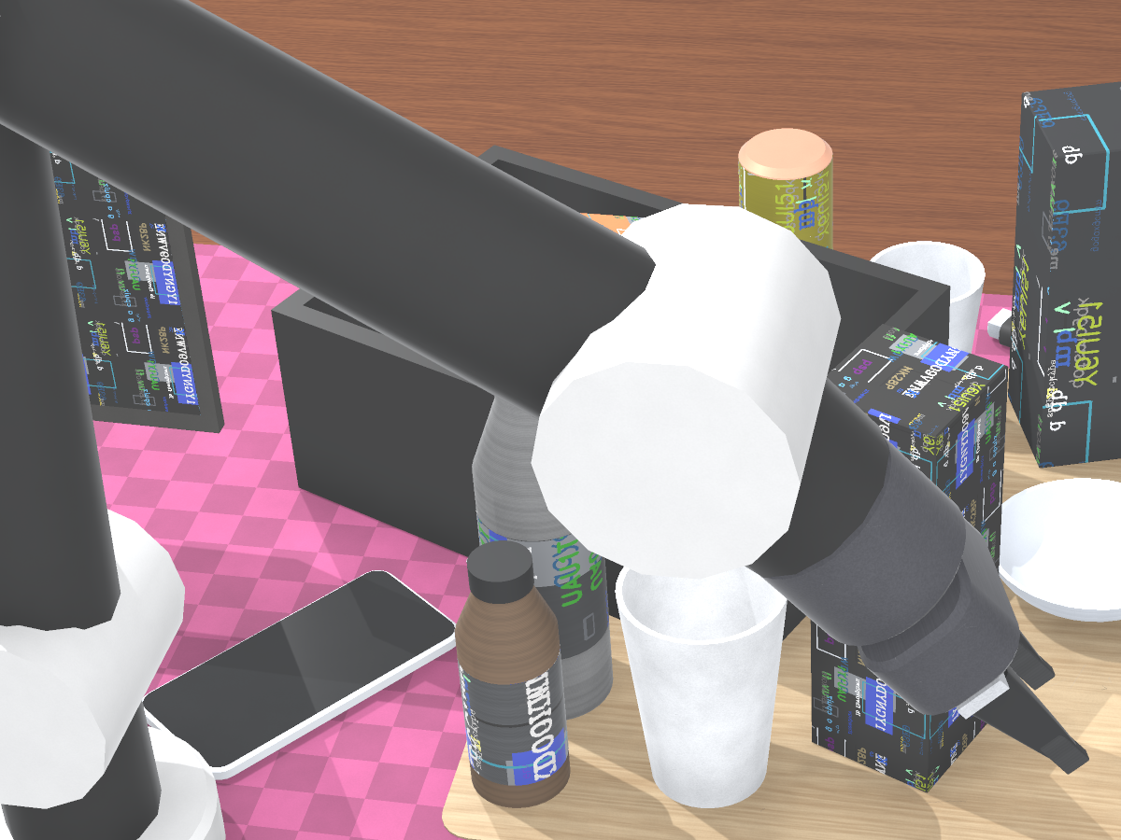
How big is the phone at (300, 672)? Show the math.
Real size ≈ 15.1 cm
Edges: (182, 739), (428, 602)
Apparent size = √((428 − 182)² + (739 − 602)²) = 282 px
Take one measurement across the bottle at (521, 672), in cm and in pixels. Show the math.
Real size ≈ 4.7 cm
Edges: (460, 679), (561, 669)
Apparent size = √((561 − 460)² + (679 − 669)²) = 101 px
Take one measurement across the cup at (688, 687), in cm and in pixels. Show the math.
Real size ≈ 6.5 cm
Edges: (634, 687), (775, 687)
Apparent size = 775 − 634 = 141 px
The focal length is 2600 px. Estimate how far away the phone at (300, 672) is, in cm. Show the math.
Depth = focal length × real size / apparent size = 2600 × 15.1 / 282 = 139.2 cm
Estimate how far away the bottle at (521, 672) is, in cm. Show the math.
Depth = focal length × real size / apparent size = 2600 × 4.7 / 101 = 121.0 cm
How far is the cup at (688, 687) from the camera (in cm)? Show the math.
Depth = focal length × real size / apparent size = 2600 × 6.5 / 141 = 119.9 cm
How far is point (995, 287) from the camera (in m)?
2.778
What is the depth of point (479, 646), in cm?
118.9
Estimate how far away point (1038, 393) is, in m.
1.411
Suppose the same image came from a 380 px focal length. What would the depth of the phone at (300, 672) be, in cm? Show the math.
Depth = focal length × real size / apparent size = 380 × 15.1 / 282 = 20.3 cm
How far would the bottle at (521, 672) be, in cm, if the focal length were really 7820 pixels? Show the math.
Depth = focal length × real size / apparent size = 7820 × 4.7 / 101 = 363.9 cm
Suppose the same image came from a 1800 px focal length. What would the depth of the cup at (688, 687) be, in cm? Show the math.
Depth = focal length × real size / apparent size = 1800 × 6.5 / 141 = 83.0 cm
